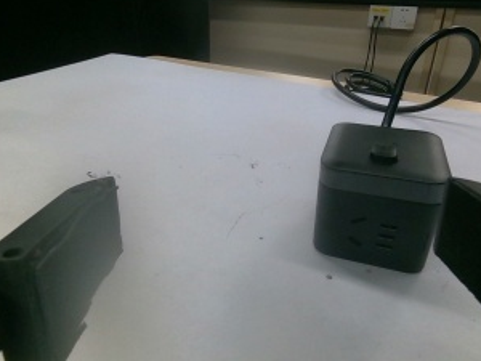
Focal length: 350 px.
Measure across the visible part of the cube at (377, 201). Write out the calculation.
Real span ≈ 7.6 cm
Edge pixels: (364, 261), (394, 128)
Span in the image = √((394 − 364)² + (261 − 128)²) = 136 px
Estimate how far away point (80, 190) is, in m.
0.083
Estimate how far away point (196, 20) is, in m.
1.406
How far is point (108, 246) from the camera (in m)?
0.084
